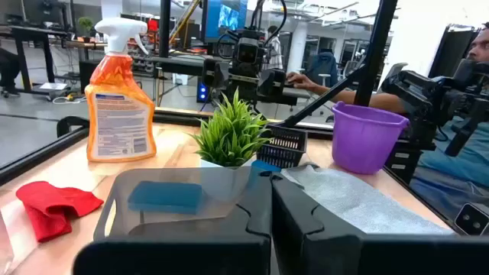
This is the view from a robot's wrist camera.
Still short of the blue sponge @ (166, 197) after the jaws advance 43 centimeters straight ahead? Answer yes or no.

no

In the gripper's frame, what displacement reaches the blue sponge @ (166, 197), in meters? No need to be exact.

0.12 meters left, 0.13 meters down, 0.18 meters forward

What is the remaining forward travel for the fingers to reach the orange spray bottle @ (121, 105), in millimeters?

352 millimeters

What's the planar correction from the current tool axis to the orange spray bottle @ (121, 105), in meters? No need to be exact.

0.24 meters left, 0.04 meters down

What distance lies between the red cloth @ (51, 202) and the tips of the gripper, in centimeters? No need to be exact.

32 centimeters

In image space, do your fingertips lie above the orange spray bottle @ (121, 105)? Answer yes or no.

no

